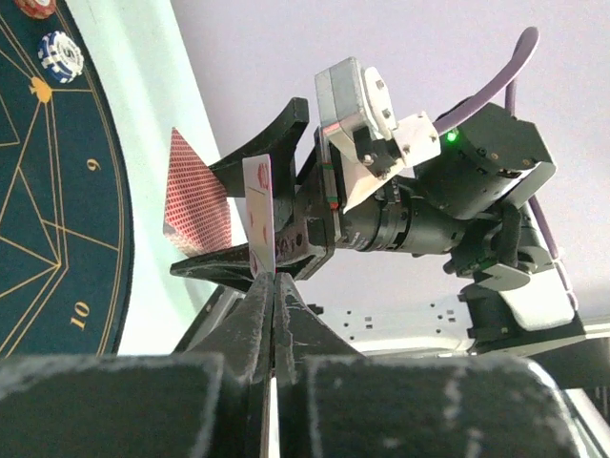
Operator: Estimate the distance between the camera and the surface at (110, 78). Roughly is fine.
Robot: I'd estimate 46 centimeters.
Operator: the depth at the surface at (193, 108)? Roughly is fine.
Robot: I'd say 67 centimeters.
Operator: In this picture, how far from the camera is the surface at (34, 125)? Roughly is fine.
Robot: That's 33 centimeters.
Operator: The surface at (432, 228) and the surface at (476, 326): which one is nearer to the camera?
Robot: Should be the surface at (432, 228).
